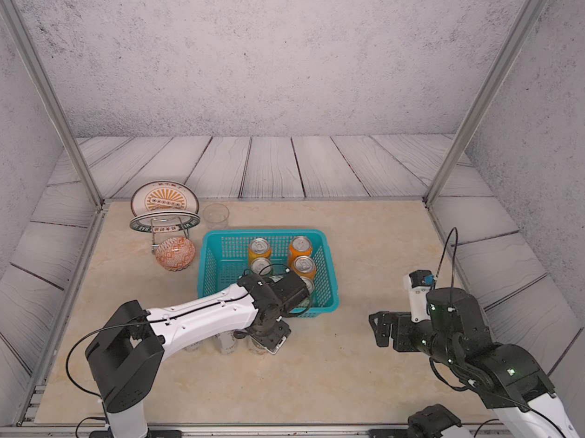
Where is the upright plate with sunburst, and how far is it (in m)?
(157, 195), 1.031 m
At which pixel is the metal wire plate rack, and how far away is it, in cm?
(151, 225), 102.7 cm
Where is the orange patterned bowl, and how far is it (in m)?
(175, 254), 1.077 m
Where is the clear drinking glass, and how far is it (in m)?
(216, 215), 1.135 m
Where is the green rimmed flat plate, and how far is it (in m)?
(161, 221), 1.007 m
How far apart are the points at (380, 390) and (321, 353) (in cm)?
15.4
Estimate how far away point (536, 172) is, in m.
0.819
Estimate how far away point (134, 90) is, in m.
0.968
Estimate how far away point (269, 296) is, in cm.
60.0
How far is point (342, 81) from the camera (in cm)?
94.7
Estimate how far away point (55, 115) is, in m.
0.990
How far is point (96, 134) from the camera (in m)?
1.070
